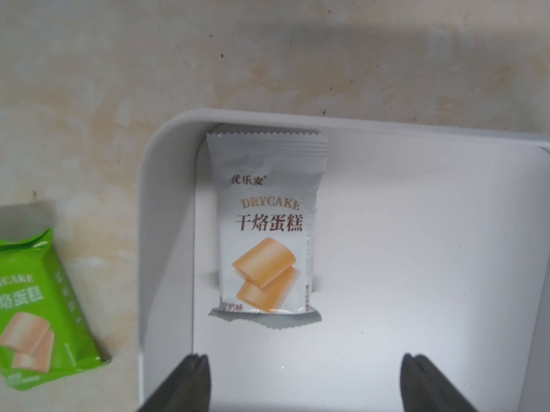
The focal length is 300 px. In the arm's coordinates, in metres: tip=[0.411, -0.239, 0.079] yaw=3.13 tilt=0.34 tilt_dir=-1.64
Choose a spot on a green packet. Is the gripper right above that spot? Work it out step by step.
Green packet: pixel (15, 280)
Spot straight below the gripper: (291, 288)
Offset right in the image ≈ -0.133 m
Offset up in the image ≈ 0.001 m
Image right, in the arm's axes = (cos(yaw), sin(yaw)) = (cos(3.13), sin(3.13)) = (-1.000, 0.012)
Image up, in the arm's axes = (-sin(yaw), cos(yaw)) = (-0.012, -1.000)
Move = offset right * image right + offset up * image up = -0.133 * (-1.000, 0.012) + 0.001 * (-0.012, -1.000) = (0.133, -0.003) m
Target = tip + move = (0.411, -0.239) + (0.133, -0.003) = (0.544, -0.242) m
Length of the move = sqrt(0.133^2 + (-0.003)^2) = 0.133 m
Lined up (within 0.02 m)? 0.133 >= 0.02, so no
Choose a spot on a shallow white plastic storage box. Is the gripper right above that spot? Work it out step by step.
Shallow white plastic storage box: pixel (502, 249)
Spot straight below the gripper: (291, 288)
Offset right in the image ≈ 0.106 m
Offset up in the image ≈ 0.013 m
Image right, in the arm's axes = (cos(yaw), sin(yaw)) = (cos(3.13), sin(3.13)) = (-1.000, 0.012)
Image up, in the arm's axes = (-sin(yaw), cos(yaw)) = (-0.012, -1.000)
Move = offset right * image right + offset up * image up = 0.106 * (-1.000, 0.012) + 0.013 * (-0.012, -1.000) = (-0.106, -0.012) m
Target = tip + move = (0.411, -0.239) + (-0.106, -0.012) = (0.305, -0.251) m
Length of the move = sqrt((-0.106)^2 + (-0.012)^2) = 0.107 m
Lined up (within 0.02 m)? 0.107 >= 0.02, so no
